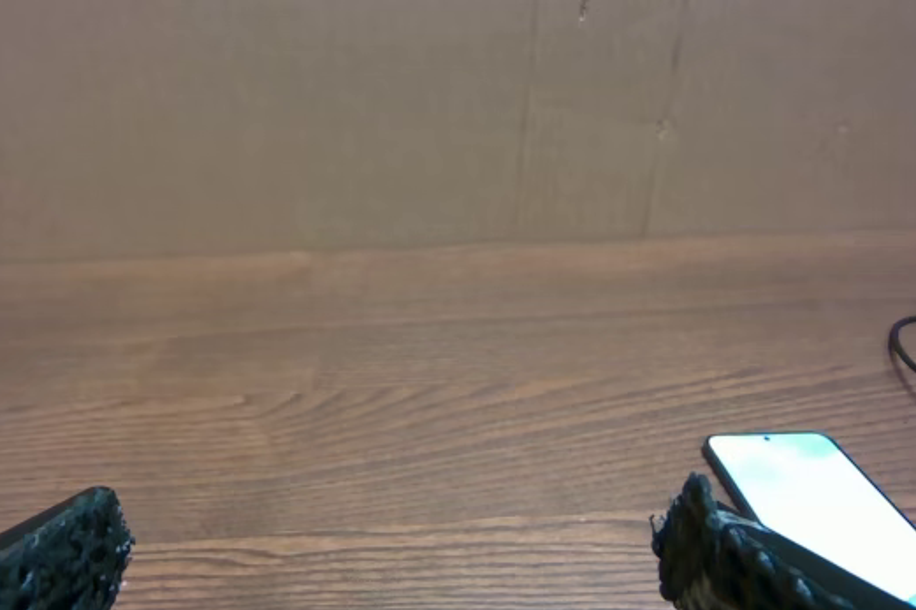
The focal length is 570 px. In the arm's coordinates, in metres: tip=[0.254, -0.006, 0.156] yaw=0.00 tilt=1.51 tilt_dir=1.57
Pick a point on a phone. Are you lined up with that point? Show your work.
Phone: at (799, 486)
Going straight down, the gripper lands: below the picture
Gap right in the picture ~ 0.216 m
Gap up in the picture ~ 0.157 m
Picture right, in the arm's axes = (cos(yaw), sin(yaw)) = (cos(0.00), sin(0.00)) = (1.000, 0.000)
Picture up, in the arm's axes = (-sin(yaw), cos(yaw)) = (0.000, 1.000)
Move = gap right * picture right + gap up * picture up = 0.216 * (1.000, 0.000) + 0.157 * (0.000, 1.000) = (0.216, 0.157) m
Target = tip + move = (0.254, -0.006) + (0.216, 0.157) = (0.470, 0.151) m
Length of the move = sqrt(0.216**2 + 0.157**2) = 0.267 m
Lined up (within 0.02 m)? 0.267 >= 0.02, so no
